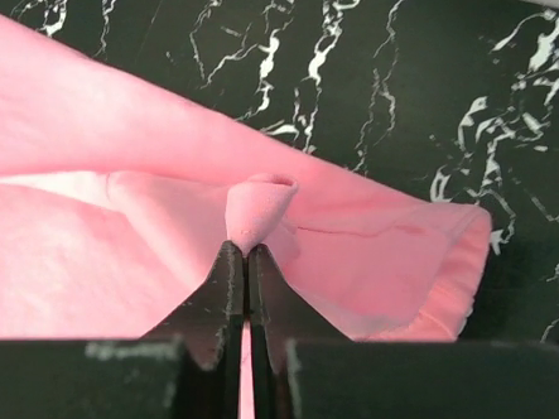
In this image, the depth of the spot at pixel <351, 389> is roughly 0.033 meters.
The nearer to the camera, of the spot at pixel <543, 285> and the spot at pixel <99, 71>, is the spot at pixel <543, 285>.
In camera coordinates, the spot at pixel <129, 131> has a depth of 0.337 meters.
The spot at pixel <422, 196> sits 0.310 meters from the camera.
